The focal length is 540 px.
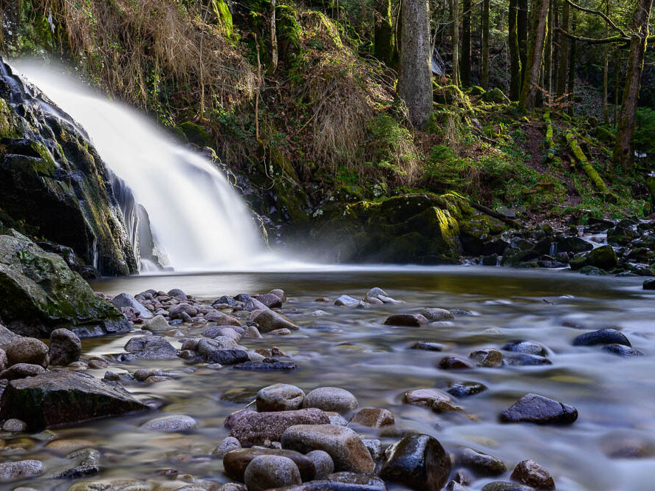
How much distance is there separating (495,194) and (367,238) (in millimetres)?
4624

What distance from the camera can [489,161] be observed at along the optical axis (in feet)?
44.2

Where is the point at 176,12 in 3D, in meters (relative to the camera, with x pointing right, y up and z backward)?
(-3.29, 5.08, -11.83)

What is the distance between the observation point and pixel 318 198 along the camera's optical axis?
12.4 m

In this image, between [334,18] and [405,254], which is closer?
[405,254]

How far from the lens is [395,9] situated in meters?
17.9

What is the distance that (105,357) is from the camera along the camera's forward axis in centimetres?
320

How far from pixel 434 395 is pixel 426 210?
846 centimetres

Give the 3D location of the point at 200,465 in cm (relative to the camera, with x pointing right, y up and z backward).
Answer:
(-44, -76, -187)

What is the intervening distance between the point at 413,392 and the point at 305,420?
0.71 meters

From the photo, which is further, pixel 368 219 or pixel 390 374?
pixel 368 219

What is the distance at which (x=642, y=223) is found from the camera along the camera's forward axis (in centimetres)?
1196

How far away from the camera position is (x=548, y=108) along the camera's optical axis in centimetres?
1950

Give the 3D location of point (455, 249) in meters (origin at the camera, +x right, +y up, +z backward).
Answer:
(2.61, -0.08, -10.89)

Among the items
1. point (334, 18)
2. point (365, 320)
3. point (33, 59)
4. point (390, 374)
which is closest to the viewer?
point (390, 374)

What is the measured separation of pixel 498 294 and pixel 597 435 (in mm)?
4505

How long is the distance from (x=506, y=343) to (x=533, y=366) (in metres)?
0.46

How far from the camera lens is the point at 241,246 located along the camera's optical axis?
425 inches

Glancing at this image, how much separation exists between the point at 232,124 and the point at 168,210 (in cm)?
340

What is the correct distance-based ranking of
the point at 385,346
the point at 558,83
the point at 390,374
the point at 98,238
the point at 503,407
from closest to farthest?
the point at 503,407
the point at 390,374
the point at 385,346
the point at 98,238
the point at 558,83

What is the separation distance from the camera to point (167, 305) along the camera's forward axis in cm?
509

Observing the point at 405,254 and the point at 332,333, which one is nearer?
the point at 332,333

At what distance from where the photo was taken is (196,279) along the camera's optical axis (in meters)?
7.88
